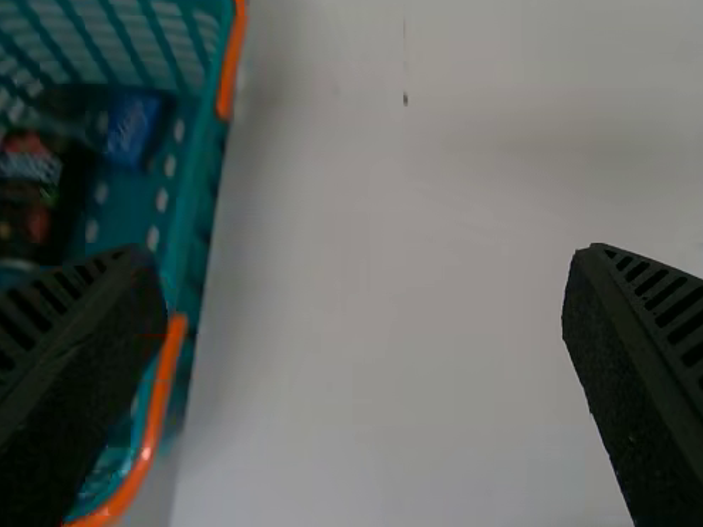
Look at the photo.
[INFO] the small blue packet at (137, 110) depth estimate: 52.1 cm.
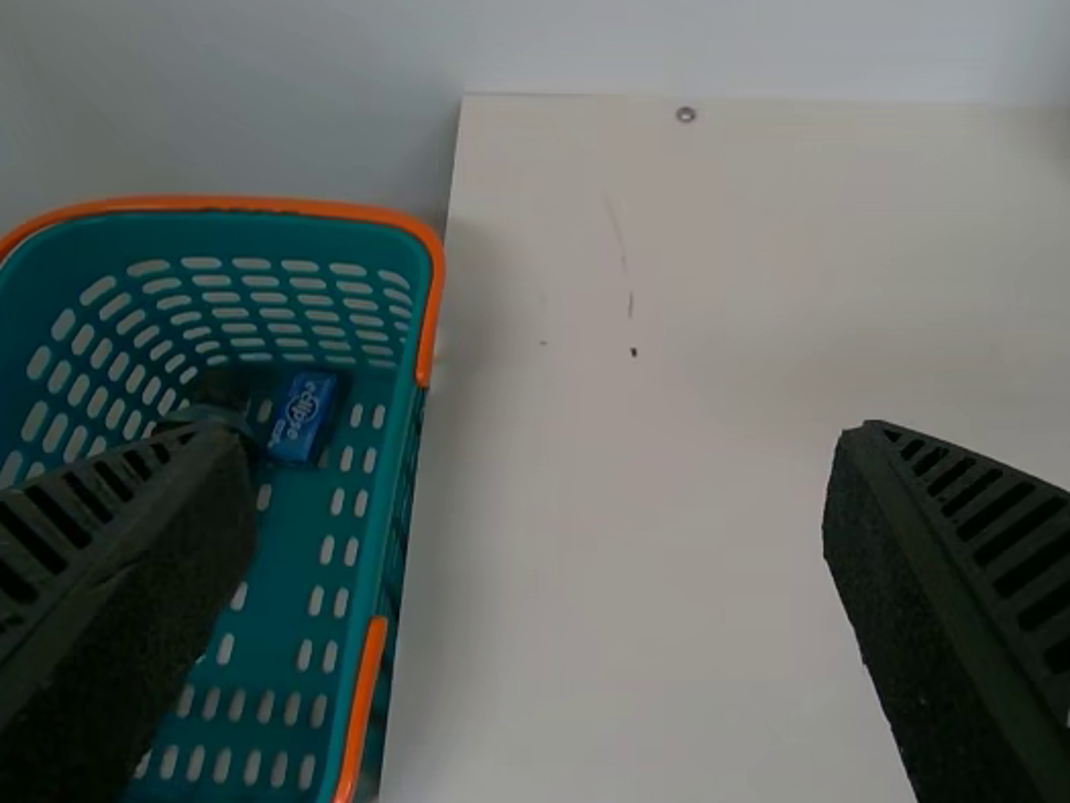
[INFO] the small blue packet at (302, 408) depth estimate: 60.2 cm.
